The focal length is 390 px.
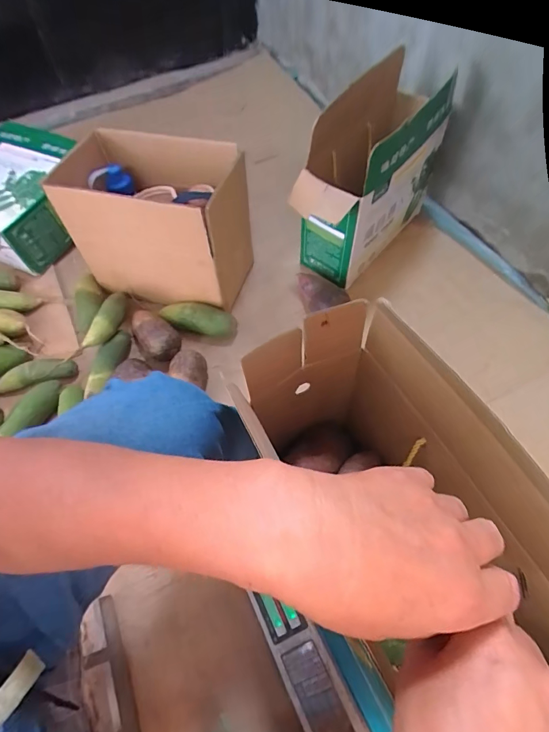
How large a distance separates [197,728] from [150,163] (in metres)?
1.031

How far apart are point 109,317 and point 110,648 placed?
57.7 cm

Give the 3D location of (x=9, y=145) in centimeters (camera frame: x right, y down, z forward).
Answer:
(-67.0, -55.7, 98.5)

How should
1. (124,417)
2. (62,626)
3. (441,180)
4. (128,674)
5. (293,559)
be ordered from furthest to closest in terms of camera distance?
(441,180) → (128,674) → (62,626) → (124,417) → (293,559)

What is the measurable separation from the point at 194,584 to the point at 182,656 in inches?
3.64

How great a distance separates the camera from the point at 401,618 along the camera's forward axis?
15.8cm

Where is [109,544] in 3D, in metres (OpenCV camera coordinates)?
(-0.077, 0.083, 0.182)

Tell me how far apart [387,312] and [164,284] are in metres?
0.635

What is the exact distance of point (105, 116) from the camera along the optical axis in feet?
4.443

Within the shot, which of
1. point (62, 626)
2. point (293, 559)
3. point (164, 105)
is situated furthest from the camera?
point (164, 105)

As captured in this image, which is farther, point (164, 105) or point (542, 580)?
point (164, 105)

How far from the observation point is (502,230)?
93.9cm

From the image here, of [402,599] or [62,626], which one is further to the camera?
[62,626]

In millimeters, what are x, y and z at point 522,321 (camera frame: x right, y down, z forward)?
(560, -99, 880)

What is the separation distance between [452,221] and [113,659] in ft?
3.856

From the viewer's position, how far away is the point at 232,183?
0.645 m

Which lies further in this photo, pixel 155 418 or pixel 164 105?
pixel 164 105

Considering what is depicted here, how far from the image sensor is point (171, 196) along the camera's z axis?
2.734 ft

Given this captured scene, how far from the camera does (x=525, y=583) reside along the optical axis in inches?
12.88

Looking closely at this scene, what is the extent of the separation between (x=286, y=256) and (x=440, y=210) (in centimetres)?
45.3

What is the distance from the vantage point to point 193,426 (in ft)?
0.907

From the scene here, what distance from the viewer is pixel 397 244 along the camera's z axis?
100.2 cm

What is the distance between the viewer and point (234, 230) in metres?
0.700
